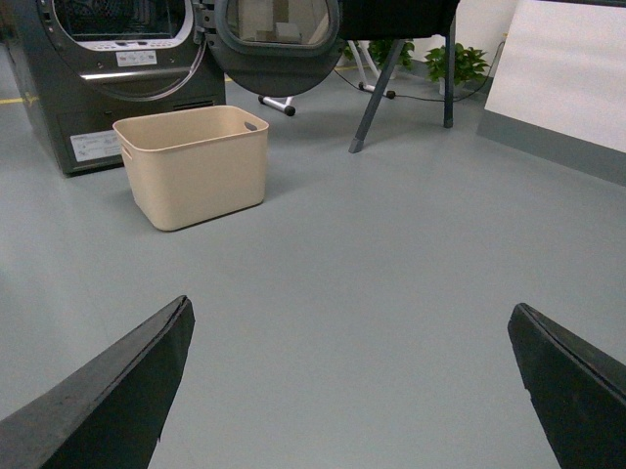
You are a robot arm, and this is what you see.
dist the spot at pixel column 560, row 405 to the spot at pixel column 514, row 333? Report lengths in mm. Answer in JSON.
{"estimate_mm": 21}
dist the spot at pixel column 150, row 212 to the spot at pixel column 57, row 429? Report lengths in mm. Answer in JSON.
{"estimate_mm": 1055}
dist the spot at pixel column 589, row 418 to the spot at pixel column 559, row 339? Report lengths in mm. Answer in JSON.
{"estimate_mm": 16}
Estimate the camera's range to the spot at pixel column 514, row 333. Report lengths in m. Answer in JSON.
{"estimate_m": 0.100}
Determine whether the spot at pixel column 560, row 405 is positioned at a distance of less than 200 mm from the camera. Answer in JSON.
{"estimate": true}
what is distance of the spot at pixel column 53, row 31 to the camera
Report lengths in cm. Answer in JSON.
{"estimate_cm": 107.3}
